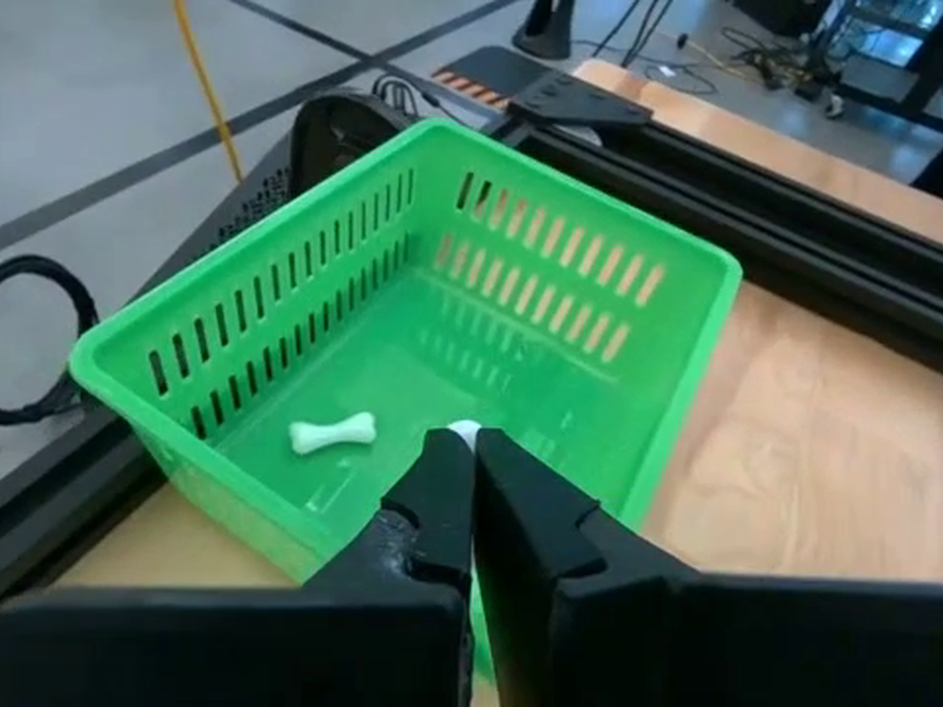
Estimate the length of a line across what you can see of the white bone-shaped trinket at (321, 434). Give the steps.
Actual size ≈ 2.5 cm
Endpoints: (289, 439), (375, 428)
Size in the image = √((375 − 289)² + (439 − 428)²) = 87 px
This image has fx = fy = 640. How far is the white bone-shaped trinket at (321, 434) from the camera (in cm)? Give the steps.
Distance = focal length × actual size / size in the image = 640 × 2.5 / 87 = 18.4 cm
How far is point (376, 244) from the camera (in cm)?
21.3
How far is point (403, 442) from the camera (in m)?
0.192
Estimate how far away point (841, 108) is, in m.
2.699
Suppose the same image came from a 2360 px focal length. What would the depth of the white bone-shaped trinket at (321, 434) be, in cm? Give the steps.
Distance = focal length × actual size / size in the image = 2360 × 2.5 / 87 = 67.8 cm
